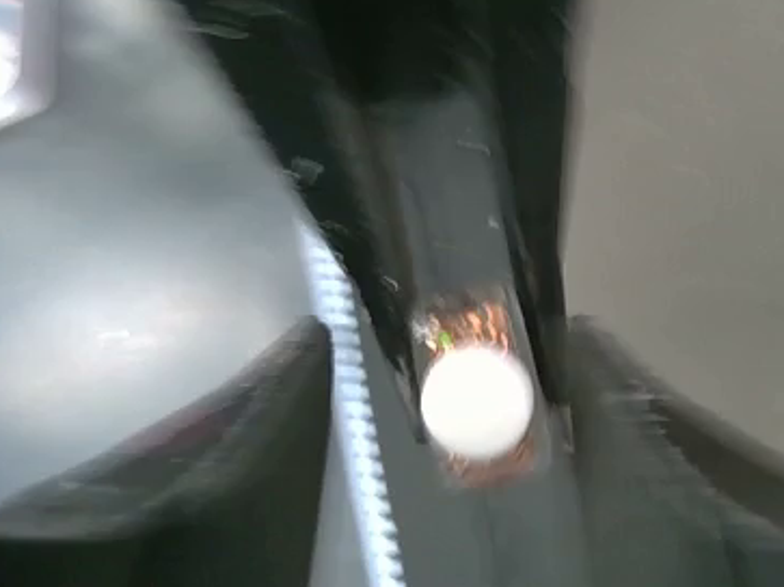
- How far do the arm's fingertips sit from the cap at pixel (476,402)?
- 15 mm.
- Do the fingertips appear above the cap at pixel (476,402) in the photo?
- Yes.
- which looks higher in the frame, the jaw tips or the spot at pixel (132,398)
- The jaw tips.
